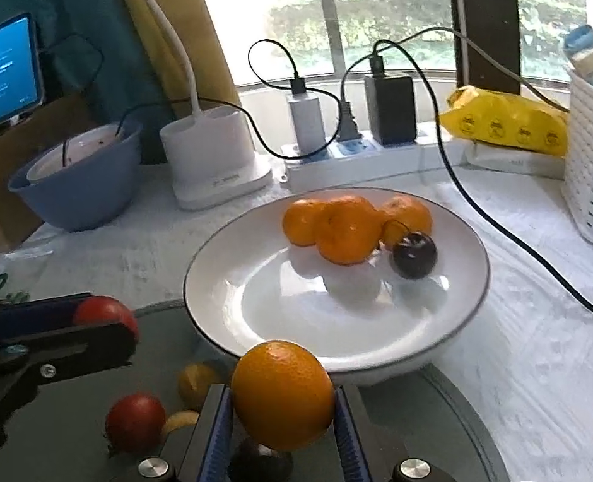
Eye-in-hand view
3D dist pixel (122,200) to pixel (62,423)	10.2 in
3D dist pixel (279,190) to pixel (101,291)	7.5 in
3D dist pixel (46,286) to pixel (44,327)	8.0 in
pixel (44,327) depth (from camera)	5.7 in
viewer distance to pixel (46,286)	12.1 in
